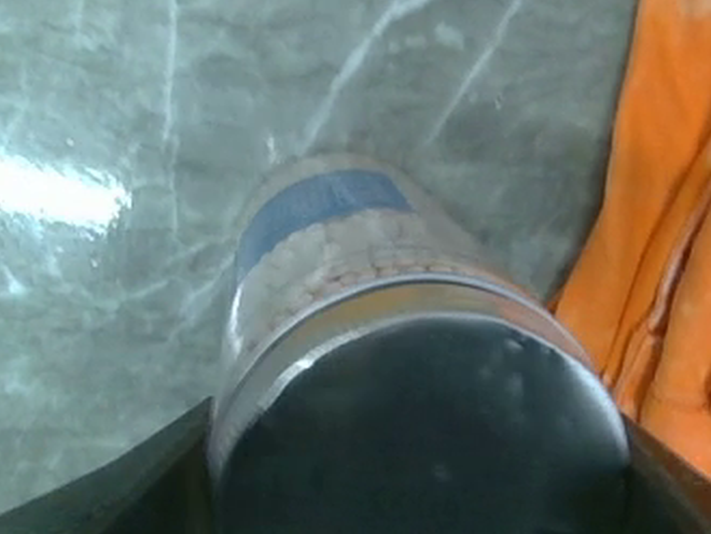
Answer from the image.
### Depth estimate for pixel <472, 31>, please. A rough figure will do.
About 24 centimeters.

### If I'm looking through this camera, how far away is pixel <255, 494>? A rough figure will do.
11 centimeters.

### How far off is pixel <70, 278> from whoever took this picture? A rough figure will do.
Roughly 25 centimeters from the viewpoint.

### How far from the camera would you say pixel <496, 169> is? A rough figure will do.
The camera is 25 centimeters from pixel <496, 169>.

### How far does pixel <123, 274> sit from pixel <255, 494>? A rough figure will do.
I get 15 centimeters.

